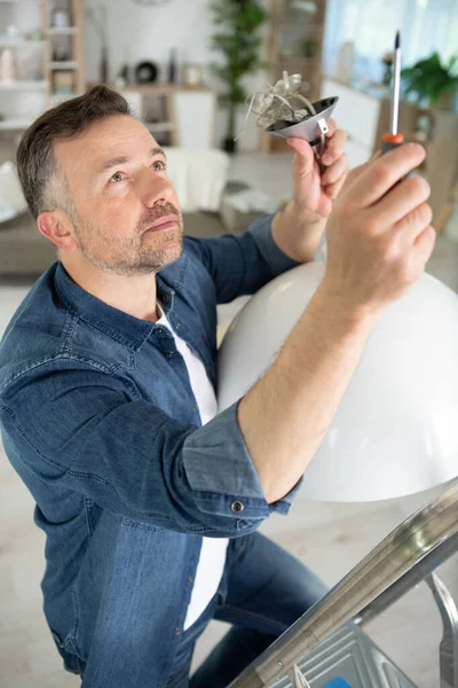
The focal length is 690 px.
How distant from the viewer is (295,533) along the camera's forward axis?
2570mm

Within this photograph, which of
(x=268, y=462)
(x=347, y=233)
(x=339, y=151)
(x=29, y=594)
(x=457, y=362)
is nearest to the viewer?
(x=347, y=233)

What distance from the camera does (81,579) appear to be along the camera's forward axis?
1.16m

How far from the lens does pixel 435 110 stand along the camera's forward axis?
17.4ft

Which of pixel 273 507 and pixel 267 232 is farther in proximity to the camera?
pixel 267 232

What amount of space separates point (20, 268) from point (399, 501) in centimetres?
268

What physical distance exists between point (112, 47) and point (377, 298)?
23.7 ft

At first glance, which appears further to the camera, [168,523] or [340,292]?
[168,523]

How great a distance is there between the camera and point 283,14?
7.41m

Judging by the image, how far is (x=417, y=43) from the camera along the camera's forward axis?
6262 millimetres

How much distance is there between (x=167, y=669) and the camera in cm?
121

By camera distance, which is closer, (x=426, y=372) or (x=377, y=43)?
(x=426, y=372)

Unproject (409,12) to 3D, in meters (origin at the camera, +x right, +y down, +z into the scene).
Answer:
(1.63, -3.00, 6.26)

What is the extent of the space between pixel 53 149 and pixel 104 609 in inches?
28.8

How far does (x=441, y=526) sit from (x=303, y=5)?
7.56m

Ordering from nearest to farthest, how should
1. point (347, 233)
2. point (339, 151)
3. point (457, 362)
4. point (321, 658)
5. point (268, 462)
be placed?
1. point (347, 233)
2. point (268, 462)
3. point (457, 362)
4. point (339, 151)
5. point (321, 658)

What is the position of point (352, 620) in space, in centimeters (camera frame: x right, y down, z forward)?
(24, 54, 136)

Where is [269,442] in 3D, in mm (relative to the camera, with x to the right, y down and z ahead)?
(41, 99, 697)

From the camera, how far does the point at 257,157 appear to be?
765 centimetres

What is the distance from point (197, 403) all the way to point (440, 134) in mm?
4558

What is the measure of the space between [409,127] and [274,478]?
5389 mm

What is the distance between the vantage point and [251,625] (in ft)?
4.89

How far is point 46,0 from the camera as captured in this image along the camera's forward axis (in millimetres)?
6023
